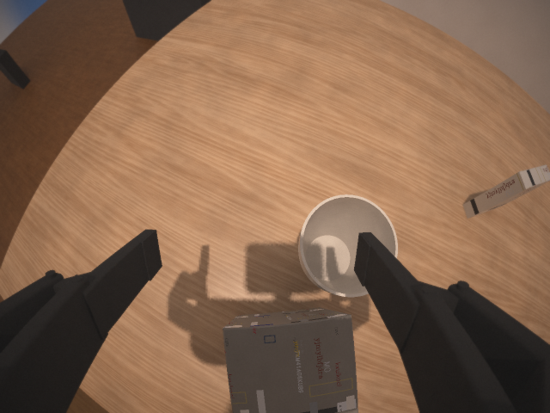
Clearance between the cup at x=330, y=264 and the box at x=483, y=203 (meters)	0.152
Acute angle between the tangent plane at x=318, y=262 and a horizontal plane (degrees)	0
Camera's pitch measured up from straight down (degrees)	19
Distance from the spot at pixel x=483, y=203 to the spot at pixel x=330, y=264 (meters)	0.191
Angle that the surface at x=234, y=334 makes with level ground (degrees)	1
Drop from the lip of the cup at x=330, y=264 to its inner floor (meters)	0.069
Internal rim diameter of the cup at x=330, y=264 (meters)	0.068
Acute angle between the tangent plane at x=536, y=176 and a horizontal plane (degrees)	0
